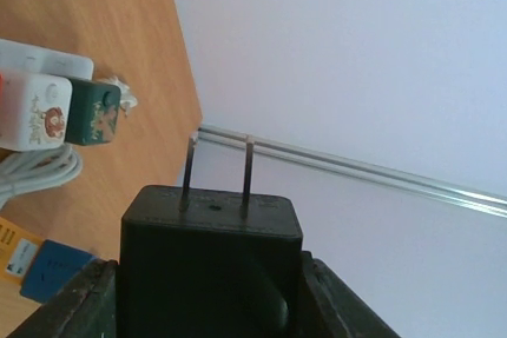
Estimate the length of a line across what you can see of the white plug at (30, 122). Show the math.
Real size: about 5.5 cm
Endpoints: (26, 150), (37, 74)
Size in the image = sqrt((37 - 26)^2 + (150 - 74)^2) = 77 px
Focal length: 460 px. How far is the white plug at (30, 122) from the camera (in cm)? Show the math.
Distance = focal length * real size / size in the image = 460 * 5.5 / 77 = 32.9 cm
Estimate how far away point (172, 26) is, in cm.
74.2
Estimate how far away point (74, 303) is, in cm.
7.0
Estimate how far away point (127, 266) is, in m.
0.087
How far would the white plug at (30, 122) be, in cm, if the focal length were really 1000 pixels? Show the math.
Distance = focal length * real size / size in the image = 1000 * 5.5 / 77 = 71.4 cm
